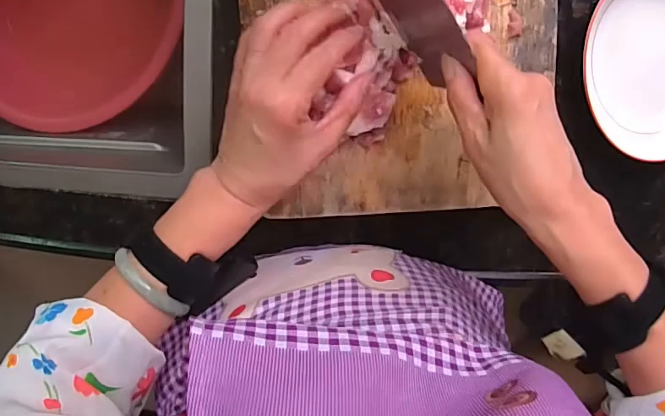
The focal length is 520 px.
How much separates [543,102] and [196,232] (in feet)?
0.750

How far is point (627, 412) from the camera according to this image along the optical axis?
27.0 cm

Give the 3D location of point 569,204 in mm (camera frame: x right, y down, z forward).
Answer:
(132, -1, 267)

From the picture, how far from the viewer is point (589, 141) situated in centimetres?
43.2

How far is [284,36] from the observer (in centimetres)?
31.4

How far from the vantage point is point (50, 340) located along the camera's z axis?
0.904ft

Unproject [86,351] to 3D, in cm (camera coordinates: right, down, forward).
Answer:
(-15.2, 9.2, 28.8)

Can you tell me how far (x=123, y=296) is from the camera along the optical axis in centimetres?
31.6

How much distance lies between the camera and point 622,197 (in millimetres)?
456

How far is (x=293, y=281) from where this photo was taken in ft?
1.256

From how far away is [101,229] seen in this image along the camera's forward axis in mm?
458

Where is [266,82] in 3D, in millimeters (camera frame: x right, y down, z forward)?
(-40, -77, 310)

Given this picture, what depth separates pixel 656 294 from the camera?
257 millimetres
